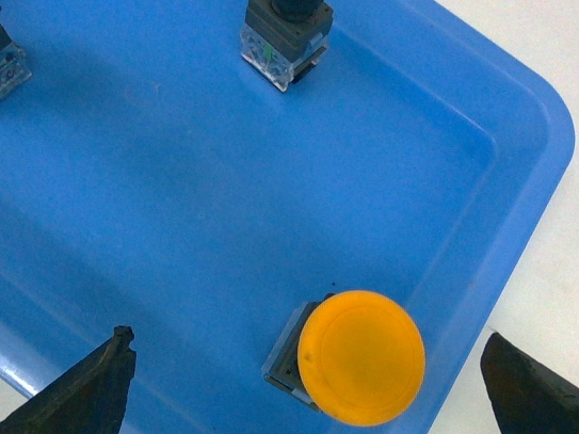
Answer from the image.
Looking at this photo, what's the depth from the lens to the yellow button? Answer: The yellow button sits about 0.118 metres away.
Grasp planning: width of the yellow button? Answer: The yellow button: about 0.037 metres.
